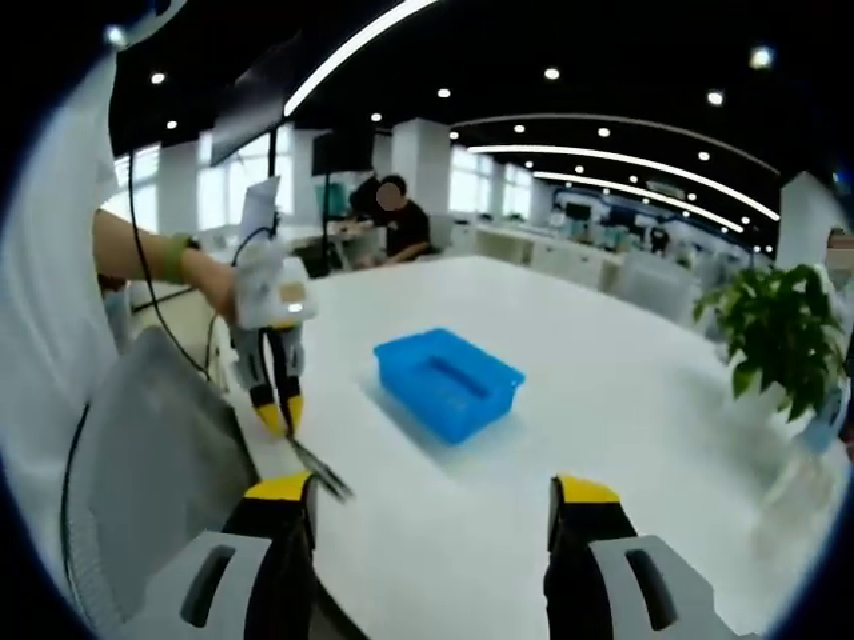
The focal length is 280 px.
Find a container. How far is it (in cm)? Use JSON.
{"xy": [451, 386], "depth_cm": 39.5}
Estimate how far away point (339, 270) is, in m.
2.363
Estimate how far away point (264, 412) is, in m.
0.259
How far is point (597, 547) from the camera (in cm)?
6.8
